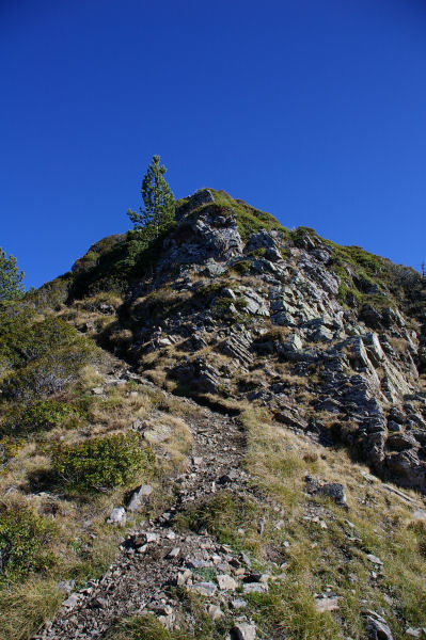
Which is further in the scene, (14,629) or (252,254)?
(252,254)

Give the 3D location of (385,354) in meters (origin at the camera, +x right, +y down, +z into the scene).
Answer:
(14.59, 2.93, 26.80)

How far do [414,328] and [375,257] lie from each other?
18048mm

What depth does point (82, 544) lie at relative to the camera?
755 cm

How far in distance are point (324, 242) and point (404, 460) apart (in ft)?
109

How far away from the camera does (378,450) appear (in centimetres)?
1420

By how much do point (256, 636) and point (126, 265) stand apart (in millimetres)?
36474

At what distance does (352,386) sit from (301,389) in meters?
2.75

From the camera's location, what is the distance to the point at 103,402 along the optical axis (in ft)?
46.5

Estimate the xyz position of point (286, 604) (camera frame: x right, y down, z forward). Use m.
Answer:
(1.46, 5.63, 6.29)

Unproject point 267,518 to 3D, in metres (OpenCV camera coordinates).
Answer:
(1.53, 5.60, 8.94)

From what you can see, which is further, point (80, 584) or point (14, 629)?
point (80, 584)

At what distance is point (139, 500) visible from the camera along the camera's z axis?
30.1 ft

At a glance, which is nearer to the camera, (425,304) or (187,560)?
(187,560)

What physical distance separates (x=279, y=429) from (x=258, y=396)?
2.88 meters

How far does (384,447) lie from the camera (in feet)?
47.6

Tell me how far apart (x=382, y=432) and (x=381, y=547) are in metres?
6.61

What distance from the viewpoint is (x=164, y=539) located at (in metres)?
7.93

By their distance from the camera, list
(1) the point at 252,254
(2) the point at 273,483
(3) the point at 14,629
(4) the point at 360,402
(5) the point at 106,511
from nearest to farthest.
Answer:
(3) the point at 14,629 < (5) the point at 106,511 < (2) the point at 273,483 < (4) the point at 360,402 < (1) the point at 252,254

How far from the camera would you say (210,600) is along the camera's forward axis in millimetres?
6098

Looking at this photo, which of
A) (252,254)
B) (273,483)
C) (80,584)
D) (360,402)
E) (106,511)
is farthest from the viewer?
(252,254)

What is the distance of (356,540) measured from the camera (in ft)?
29.7

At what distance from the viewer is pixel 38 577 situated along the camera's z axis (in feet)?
21.5
